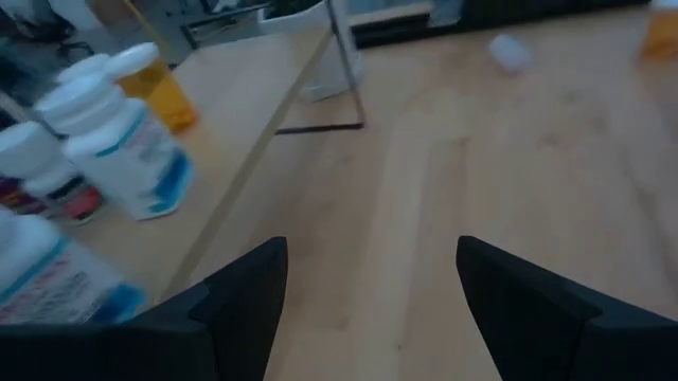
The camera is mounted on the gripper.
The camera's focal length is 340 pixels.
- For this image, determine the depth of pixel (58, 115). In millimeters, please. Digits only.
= 175
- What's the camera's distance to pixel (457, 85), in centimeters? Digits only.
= 49.7
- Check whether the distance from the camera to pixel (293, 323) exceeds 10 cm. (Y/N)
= Y
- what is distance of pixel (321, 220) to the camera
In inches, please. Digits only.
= 15.2
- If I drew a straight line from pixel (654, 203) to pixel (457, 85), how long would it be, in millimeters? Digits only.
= 283
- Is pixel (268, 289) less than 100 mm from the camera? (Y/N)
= Y
